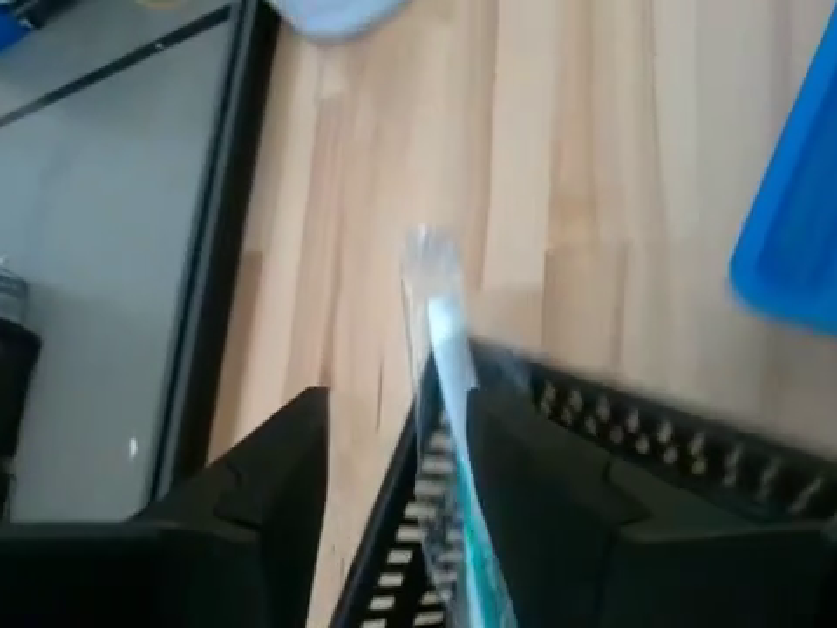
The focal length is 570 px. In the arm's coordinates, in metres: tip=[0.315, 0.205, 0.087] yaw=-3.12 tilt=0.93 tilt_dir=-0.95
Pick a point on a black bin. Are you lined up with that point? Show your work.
Black bin: at (661, 457)
Spot straight below the gripper: (560, 464)
Gap right in the image ≈ 0.037 m
Gap up in the image ≈ -0.006 m
Image right, in the arm's axes = (cos(yaw), sin(yaw)) = (cos(-3.12), sin(-3.12)) = (-1.000, -0.022)
Image up, in the arm's axes = (-sin(yaw), cos(yaw)) = (0.022, -1.000)
Move = gap right × image right + gap up × image up = 0.037 × (-1.000, -0.022) + (-0.006) × (0.022, -1.000) = (-0.037, 0.005) m
New position = tip + move = (0.315, 0.205) + (-0.037, 0.005) = (0.278, 0.210) m
Length of the move = √((-0.037)² + 0.005²) = 0.037 m
Lined up (within 0.02 m)? 0.037 ≥ 0.02, so no
